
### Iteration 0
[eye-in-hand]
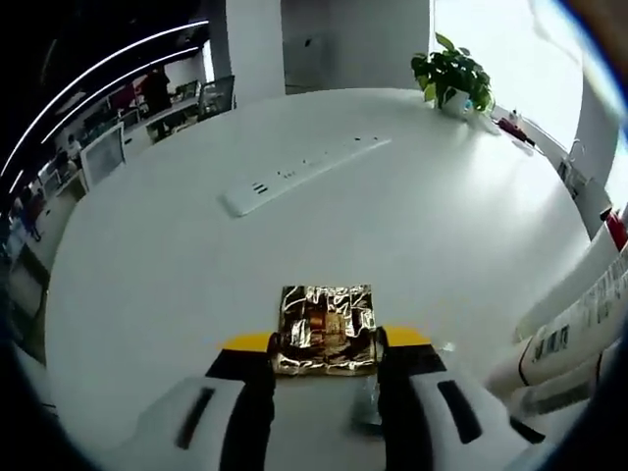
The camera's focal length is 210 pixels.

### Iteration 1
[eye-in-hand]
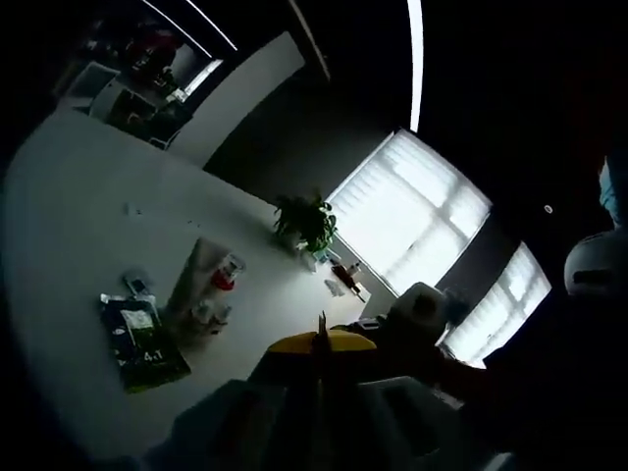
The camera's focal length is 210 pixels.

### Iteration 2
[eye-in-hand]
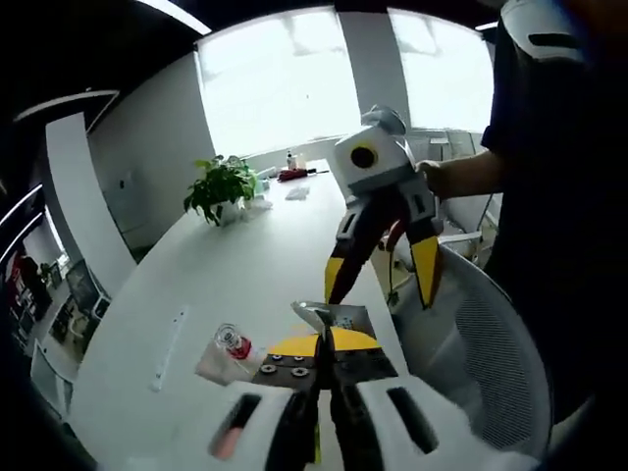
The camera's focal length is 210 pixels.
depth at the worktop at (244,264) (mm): 680
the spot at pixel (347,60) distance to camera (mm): 1704
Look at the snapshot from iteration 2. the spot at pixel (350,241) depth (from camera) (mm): 207
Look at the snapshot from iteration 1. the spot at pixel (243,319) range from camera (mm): 447
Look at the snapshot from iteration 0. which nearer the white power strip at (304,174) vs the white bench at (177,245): white bench
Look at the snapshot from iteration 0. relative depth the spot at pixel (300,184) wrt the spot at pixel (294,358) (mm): 126
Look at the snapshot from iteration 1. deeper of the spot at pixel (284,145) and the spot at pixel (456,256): spot at pixel (284,145)
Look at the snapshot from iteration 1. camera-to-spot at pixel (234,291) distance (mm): 503
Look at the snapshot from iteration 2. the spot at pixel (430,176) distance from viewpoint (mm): 231
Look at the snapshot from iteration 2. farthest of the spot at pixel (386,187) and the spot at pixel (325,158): spot at pixel (325,158)
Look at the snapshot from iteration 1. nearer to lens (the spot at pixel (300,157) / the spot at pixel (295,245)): spot at pixel (295,245)
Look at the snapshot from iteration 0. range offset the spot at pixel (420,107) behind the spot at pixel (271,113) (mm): 135
